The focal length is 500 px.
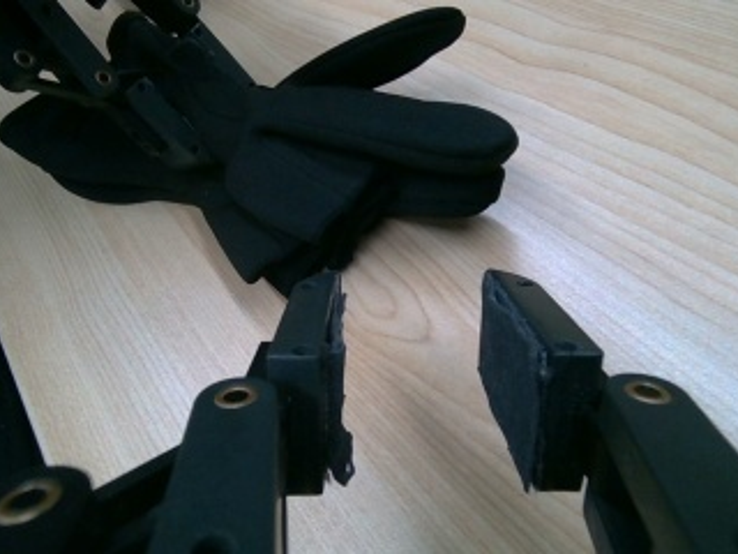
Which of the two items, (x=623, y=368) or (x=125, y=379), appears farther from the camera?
(x=125, y=379)

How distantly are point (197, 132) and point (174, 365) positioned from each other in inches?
3.42

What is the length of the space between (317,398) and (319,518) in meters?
0.078

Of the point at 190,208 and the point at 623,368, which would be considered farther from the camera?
the point at 190,208

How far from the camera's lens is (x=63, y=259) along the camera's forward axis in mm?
212

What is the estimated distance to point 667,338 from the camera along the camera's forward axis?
13.6cm

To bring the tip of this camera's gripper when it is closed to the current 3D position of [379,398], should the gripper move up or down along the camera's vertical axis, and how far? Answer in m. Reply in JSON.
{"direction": "down", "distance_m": 0.029}

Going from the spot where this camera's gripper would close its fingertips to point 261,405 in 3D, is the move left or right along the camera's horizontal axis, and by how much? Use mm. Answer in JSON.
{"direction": "left", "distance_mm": 23}

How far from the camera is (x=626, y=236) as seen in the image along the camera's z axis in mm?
154

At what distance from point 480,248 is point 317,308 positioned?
0.301 ft

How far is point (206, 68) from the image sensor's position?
0.625 ft

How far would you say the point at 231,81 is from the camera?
0.192 meters

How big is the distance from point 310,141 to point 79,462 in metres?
0.128

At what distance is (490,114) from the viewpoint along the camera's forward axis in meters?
0.154

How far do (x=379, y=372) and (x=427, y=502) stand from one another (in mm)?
38

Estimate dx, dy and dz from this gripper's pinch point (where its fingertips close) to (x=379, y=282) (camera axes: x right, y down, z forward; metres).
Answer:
(-0.006, -0.005, 0.055)

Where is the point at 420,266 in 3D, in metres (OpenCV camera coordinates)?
(0.017, -0.003, 0.166)

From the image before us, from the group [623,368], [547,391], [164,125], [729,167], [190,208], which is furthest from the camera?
[190,208]

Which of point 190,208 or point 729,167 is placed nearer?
point 729,167

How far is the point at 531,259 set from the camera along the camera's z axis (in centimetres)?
15.8

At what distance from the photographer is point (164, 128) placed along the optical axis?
0.592ft

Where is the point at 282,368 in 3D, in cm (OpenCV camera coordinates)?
(-1.2, 1.3, 7.1)

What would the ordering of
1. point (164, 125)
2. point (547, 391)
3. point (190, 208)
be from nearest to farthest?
point (547, 391) < point (164, 125) < point (190, 208)

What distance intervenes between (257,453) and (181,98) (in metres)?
0.170

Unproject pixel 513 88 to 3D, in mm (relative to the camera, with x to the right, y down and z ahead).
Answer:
(57, -74, 197)

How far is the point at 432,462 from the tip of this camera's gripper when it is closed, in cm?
4.9

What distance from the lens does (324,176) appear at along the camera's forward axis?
16.2cm
